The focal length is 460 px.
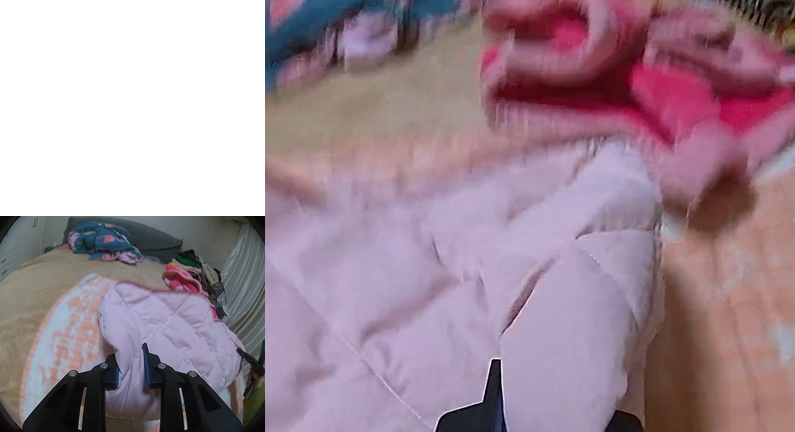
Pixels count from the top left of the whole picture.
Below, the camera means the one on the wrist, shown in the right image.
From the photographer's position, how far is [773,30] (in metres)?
1.146

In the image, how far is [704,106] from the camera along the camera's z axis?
37.6 centimetres

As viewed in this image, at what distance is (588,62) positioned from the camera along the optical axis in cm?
49.9

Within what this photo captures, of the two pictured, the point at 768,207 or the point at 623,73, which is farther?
the point at 623,73

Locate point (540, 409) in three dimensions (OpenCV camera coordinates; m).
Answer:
(0.002, 0.041, 0.092)

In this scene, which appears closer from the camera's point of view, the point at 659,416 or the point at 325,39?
the point at 659,416

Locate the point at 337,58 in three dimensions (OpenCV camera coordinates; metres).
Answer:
(-0.461, -0.385, 0.974)

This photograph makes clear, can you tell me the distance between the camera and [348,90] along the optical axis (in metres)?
0.804

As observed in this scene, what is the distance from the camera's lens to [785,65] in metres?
0.543

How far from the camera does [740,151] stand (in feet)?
1.132

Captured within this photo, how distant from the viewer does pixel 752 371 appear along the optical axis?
236 mm

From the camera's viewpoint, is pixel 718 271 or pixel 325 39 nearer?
pixel 718 271

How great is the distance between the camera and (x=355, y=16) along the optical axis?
3.050 feet

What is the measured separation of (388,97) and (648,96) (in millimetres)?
447

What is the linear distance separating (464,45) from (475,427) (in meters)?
0.969

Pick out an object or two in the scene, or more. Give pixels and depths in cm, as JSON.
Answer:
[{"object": "pink fleece", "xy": [639, 72], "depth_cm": 50.4}]

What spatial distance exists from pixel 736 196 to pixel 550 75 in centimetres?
26.3

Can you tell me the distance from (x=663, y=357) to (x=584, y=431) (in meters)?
0.189
